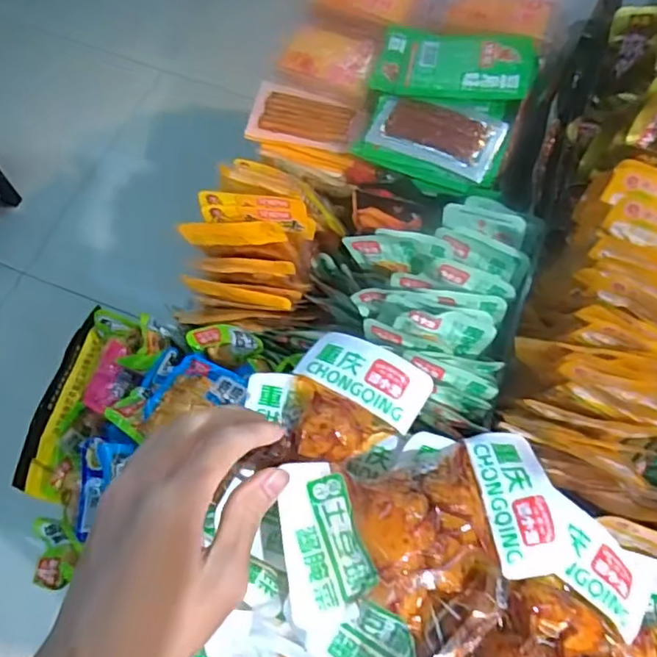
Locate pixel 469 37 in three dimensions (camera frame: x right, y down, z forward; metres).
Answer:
(0.130, -0.270, 0.531)

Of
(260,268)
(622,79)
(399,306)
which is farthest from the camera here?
(622,79)

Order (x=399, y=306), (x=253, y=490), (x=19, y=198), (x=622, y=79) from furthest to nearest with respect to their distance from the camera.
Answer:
(x=19, y=198)
(x=622, y=79)
(x=399, y=306)
(x=253, y=490)

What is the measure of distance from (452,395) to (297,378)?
0.351 ft

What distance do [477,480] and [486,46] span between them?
1.293ft

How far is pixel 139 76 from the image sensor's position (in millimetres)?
1698

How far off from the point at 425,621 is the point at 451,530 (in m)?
0.055

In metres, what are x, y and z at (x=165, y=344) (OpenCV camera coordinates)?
(-0.143, 0.014, 0.505)

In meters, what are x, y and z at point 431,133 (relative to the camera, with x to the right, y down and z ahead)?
(0.091, -0.174, 0.510)

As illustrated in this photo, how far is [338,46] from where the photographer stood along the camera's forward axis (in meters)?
0.569

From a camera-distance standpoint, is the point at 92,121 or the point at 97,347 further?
the point at 92,121

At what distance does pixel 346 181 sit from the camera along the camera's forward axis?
1.872 feet

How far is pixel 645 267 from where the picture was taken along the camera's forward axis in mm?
377

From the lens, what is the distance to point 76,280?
163.0cm

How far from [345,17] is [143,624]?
0.555 m

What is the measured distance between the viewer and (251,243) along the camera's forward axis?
487 millimetres

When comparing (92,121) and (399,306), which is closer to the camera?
(399,306)

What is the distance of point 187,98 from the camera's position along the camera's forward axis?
5.979ft

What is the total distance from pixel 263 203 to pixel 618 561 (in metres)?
0.357

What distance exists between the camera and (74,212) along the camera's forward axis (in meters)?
1.653

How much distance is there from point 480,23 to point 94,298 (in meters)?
1.407

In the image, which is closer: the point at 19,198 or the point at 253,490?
the point at 253,490

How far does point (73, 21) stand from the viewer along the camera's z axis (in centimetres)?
203.0
